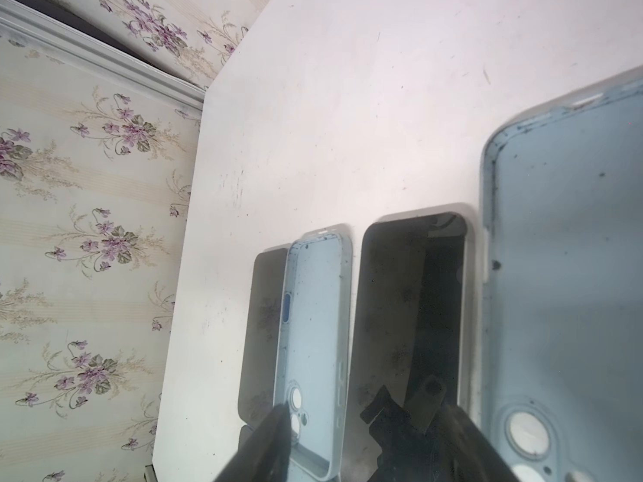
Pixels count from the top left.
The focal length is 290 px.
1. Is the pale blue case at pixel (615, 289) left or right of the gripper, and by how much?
8.7 cm to the right
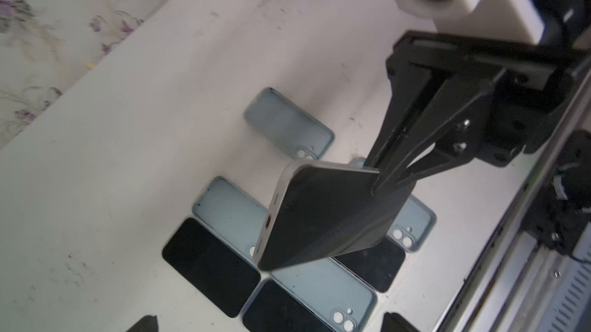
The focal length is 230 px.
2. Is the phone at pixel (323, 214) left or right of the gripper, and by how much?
3.6 cm to the right
